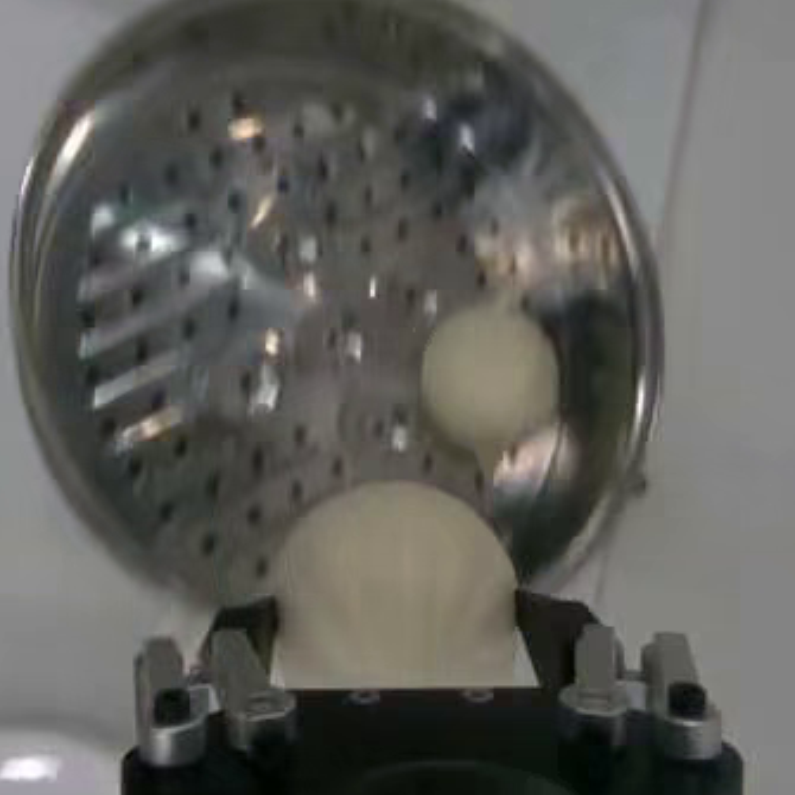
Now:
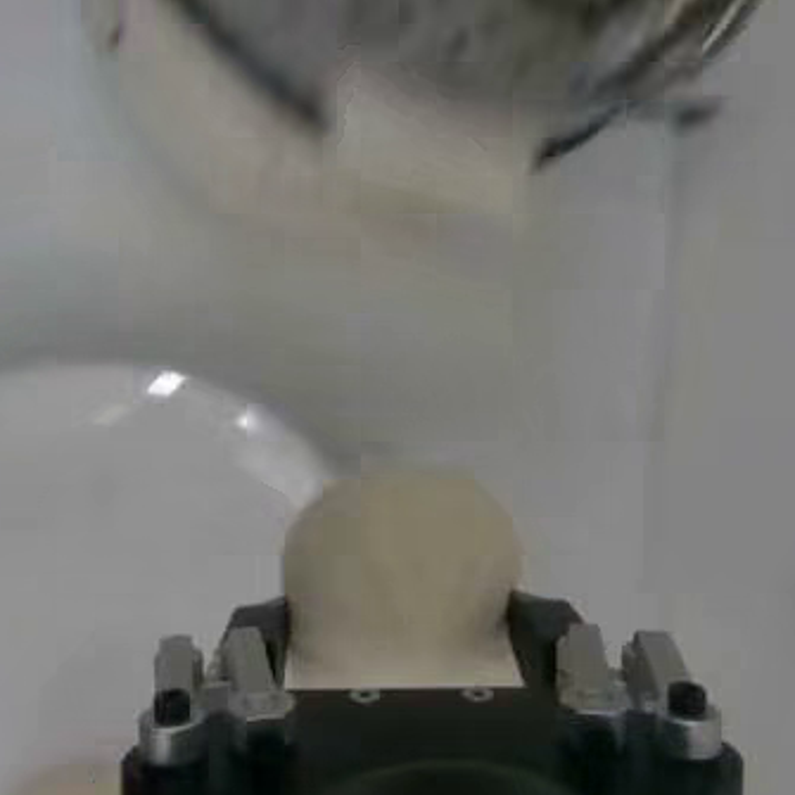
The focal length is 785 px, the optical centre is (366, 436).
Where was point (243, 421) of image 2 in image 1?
hidden
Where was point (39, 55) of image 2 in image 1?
[2, 427]
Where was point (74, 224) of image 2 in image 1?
[8, 580]
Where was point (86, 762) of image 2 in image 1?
out of view
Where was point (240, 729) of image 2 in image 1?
on the gripper
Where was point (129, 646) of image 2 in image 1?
out of view
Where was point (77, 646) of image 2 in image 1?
out of view
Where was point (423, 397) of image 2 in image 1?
hidden
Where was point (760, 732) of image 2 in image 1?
out of view
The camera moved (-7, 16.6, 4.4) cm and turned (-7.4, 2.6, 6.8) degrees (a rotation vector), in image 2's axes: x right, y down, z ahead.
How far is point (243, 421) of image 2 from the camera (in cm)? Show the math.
Match in image 1: hidden, so can't triangulate
Depth by eye ≈ 43.0 cm
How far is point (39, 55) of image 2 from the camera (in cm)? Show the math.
Match in image 1: (2, 427)
Lens distortion: small
Corrected for the turn = (2, 427) rotated by (7.4, -2.6, -6.8) degrees = (-49, 371)
Shift in y = 371 − 55 = 316 px
Pixels from centre = 371 − 436 = -65 px
Depth = (focal length × move down − pixels from centre × move ahead) ÷ shift = (785 × 16.6 − (-65) × 4.4) ÷ 316 = (13031 − (-286)) ÷ 316 = 13317 ÷ 316 = 42.1 cm
